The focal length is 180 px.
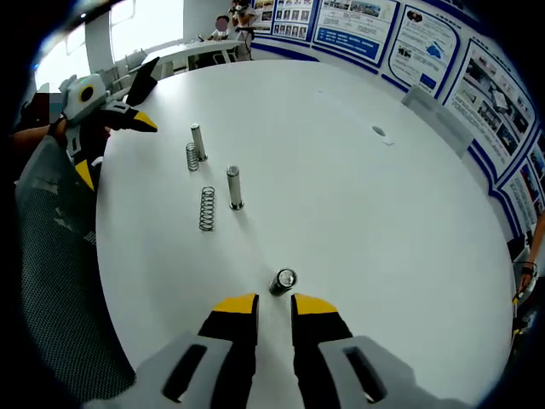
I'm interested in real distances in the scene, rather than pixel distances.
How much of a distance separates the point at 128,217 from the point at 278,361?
243 millimetres

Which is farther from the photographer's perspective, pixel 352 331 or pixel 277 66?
pixel 277 66

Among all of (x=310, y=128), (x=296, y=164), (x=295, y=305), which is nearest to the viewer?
(x=295, y=305)

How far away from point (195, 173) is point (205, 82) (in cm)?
41.4

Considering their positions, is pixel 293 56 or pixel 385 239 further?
pixel 293 56

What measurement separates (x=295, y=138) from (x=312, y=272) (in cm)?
21.9

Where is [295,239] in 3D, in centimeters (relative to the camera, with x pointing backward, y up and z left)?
(-19.4, -3.2, -2.2)

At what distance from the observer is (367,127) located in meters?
0.362

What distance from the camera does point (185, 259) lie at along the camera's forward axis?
0.547 ft

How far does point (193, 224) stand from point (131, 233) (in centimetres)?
8.9

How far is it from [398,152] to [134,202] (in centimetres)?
51.6

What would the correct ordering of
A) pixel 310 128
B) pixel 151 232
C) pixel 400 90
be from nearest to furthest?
1. pixel 151 232
2. pixel 310 128
3. pixel 400 90

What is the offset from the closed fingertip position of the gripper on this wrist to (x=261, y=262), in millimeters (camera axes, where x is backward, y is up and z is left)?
(-51, 10, 19)

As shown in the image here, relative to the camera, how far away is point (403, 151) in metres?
0.338

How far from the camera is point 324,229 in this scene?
0.204 meters

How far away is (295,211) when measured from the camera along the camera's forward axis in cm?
21.2

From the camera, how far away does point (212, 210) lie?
0.656 feet

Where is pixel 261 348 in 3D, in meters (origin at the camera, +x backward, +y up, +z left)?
(-0.131, -0.128, 0.014)

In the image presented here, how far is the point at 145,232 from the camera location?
174 millimetres

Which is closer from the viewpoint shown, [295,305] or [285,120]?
[295,305]

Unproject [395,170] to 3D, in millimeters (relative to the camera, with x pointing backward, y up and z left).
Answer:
(-289, 78, -233)

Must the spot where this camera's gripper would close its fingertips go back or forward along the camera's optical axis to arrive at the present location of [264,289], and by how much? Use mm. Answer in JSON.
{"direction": "forward", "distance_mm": 37}

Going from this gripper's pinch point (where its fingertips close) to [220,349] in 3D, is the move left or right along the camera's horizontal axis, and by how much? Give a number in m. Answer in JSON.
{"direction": "left", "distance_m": 0.025}

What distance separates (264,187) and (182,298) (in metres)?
0.160

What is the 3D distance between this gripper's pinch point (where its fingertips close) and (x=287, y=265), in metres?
0.053

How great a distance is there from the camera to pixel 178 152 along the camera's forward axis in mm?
245

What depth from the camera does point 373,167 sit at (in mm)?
280
